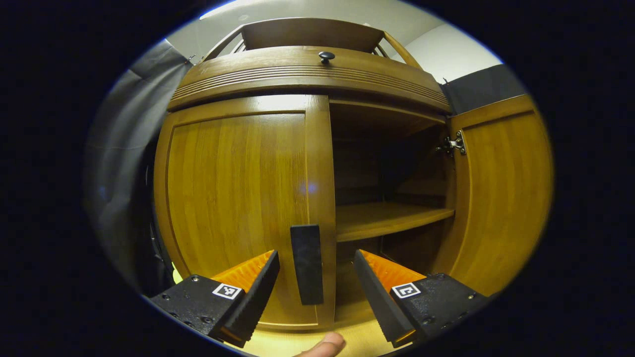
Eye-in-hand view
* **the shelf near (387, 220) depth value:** 258 mm
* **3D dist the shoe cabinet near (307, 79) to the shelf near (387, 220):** 292 mm
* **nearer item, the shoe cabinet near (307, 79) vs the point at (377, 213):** The shoe cabinet near (307, 79)
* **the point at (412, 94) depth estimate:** 204 mm
